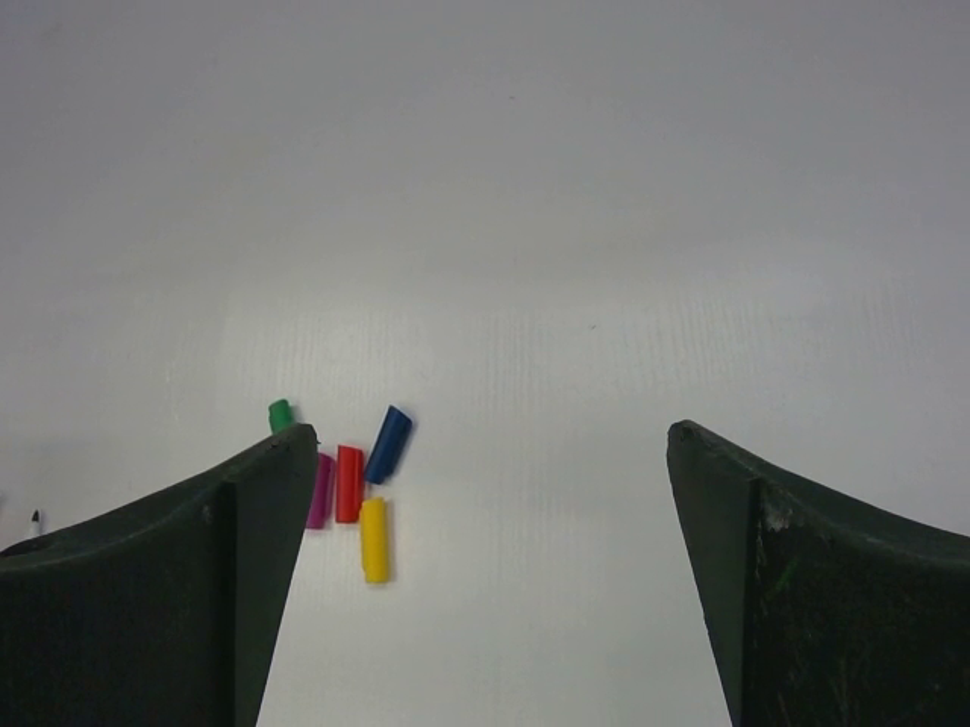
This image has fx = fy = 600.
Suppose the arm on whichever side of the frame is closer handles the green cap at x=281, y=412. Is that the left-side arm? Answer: yes
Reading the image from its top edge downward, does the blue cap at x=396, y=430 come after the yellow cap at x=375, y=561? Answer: no
